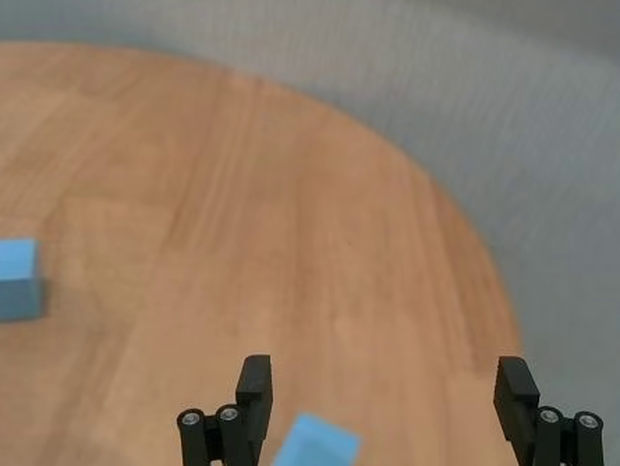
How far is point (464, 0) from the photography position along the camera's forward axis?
468mm

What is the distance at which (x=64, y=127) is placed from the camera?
0.443m

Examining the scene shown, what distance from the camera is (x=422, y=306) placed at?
1.159 ft

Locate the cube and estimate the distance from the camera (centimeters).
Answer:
[315, 449], 23.5 centimeters

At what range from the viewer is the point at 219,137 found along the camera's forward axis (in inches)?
18.51

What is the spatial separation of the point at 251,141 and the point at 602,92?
31.7 centimetres

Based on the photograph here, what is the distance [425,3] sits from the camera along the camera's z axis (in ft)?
1.575

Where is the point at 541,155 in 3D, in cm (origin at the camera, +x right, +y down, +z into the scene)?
(22.9, -7.6, 52.7)

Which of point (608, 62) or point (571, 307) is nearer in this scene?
point (608, 62)

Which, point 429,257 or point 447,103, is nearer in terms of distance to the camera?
point 429,257

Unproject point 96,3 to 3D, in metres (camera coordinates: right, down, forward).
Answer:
(-0.220, -0.237, 0.579)

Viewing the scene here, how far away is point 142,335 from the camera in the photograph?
30.4cm

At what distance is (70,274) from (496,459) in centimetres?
25.8

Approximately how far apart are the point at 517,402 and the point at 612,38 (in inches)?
16.68

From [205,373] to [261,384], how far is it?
15.1 centimetres

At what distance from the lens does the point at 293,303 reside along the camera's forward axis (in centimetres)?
33.9

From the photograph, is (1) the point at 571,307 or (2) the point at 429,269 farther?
(1) the point at 571,307

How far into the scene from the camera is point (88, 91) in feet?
1.616
